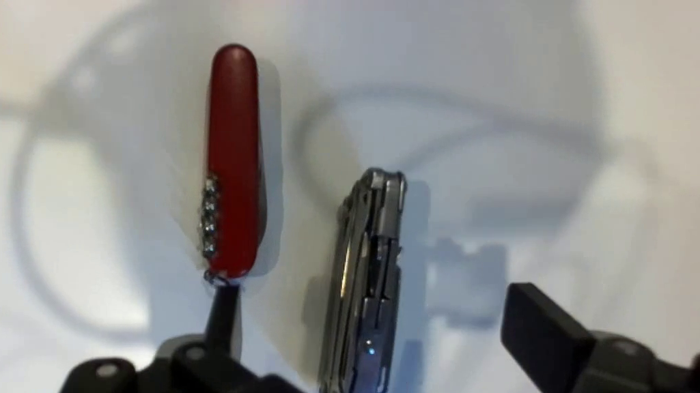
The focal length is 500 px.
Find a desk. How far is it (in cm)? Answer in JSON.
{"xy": [70, 225], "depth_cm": 19.9}
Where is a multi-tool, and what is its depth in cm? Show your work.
Position in the image: (367, 287)
Opposite edges: (330, 288), (398, 297)
Size in the image = sqrt((398 - 330)^2 + (297 - 288)^2) = 69 px
Physical size: about 2.9 cm
Distance from the camera = focal length * physical size / size in the image = 500 * 2.9 / 69 = 21.0 cm
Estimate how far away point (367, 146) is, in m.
0.218
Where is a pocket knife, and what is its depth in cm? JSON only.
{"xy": [236, 157], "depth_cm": 19.3}
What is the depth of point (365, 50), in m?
0.217
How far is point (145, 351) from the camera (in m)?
0.204
